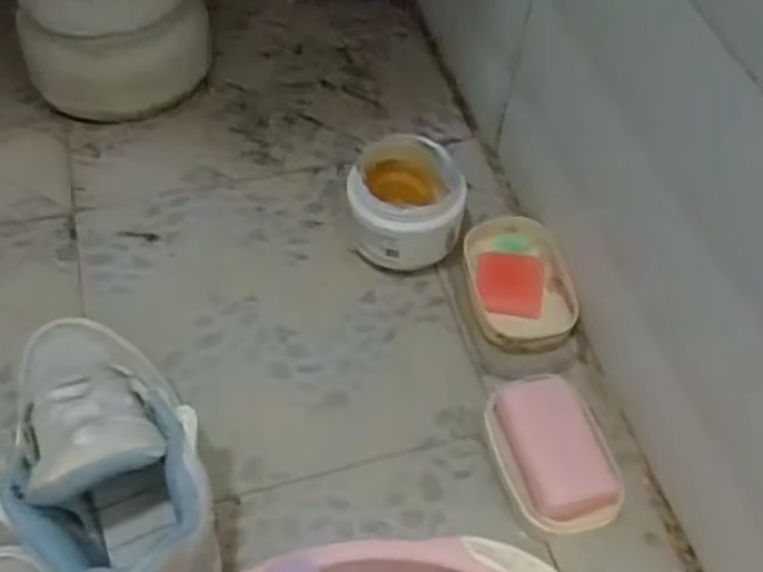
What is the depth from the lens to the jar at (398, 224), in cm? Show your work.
Opposite edges: (406, 133), (406, 271)
True size across the line of sight ≈ 12.0 cm
Size in pixels = 271 − 133 = 138 px
Focal length ≈ 800 px
Depth = focal length × true size / size in pixels = 800 × 12.0 / 138 = 69.6 cm
